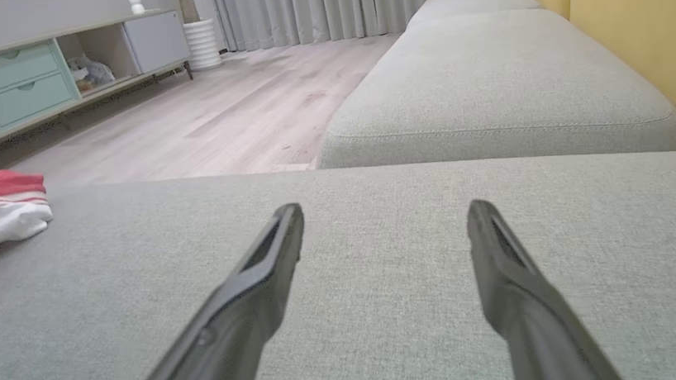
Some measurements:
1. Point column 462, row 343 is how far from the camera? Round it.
Depth: 21 cm.
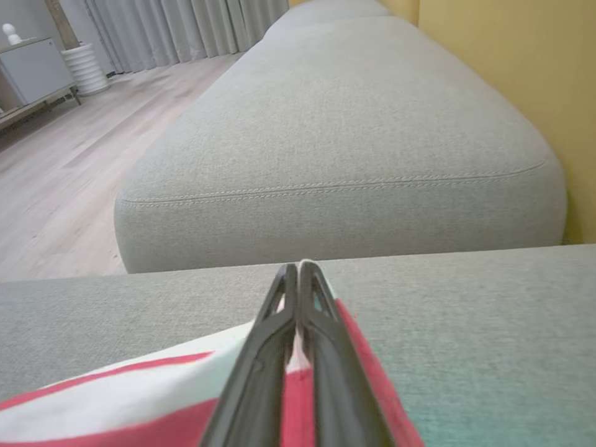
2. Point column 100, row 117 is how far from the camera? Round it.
Depth: 206 cm.
